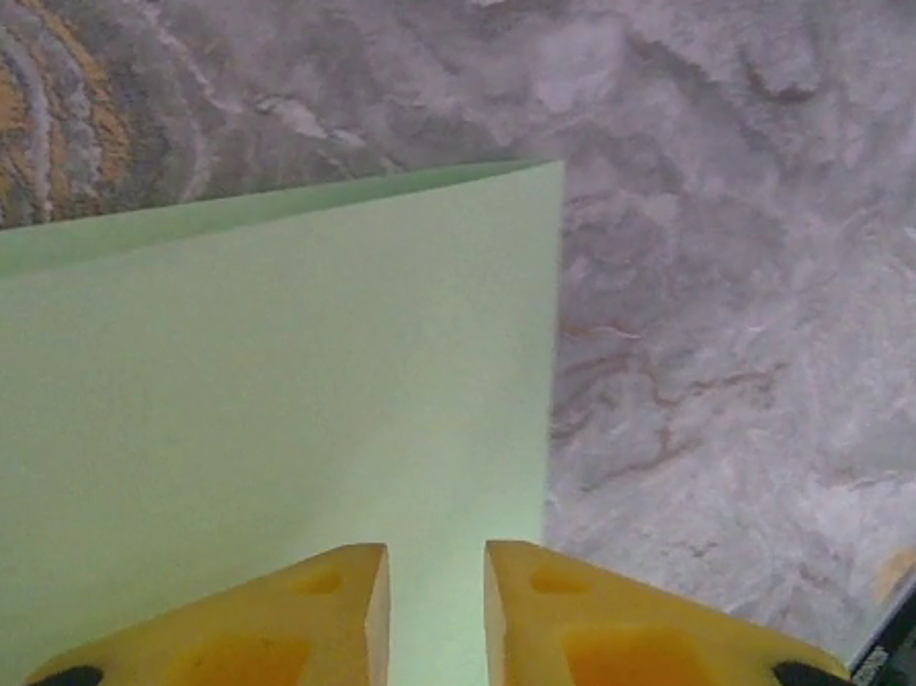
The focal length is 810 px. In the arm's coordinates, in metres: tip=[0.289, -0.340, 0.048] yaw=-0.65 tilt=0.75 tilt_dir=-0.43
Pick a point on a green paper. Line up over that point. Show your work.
Green paper: at (150, 406)
Spot straight below the gripper: (286, 481)
Gap right in the picture ≈ -0.018 m
Gap up in the picture ≈ 0.017 m
Picture right, in the arm's axes = (cos(yaw), sin(yaw)) = (cos(-0.65), sin(-0.65)) = (0.796, -0.605)
Picture up, in the arm's axes = (-sin(yaw), cos(yaw)) = (0.605, 0.796)
Move = gap right * picture right + gap up * picture up = -0.018 * (0.796, -0.605) + 0.017 * (0.605, 0.796) = (-0.004, 0.024) m
Goal = tip + move = (0.289, -0.340) + (-0.004, 0.024) = (0.285, -0.316) m
Length of the move = sqrt((-0.004)^2 + 0.024^2) = 0.024 m
Lined up before moving (within 0.02 m)? 0.024 >= 0.02, so no
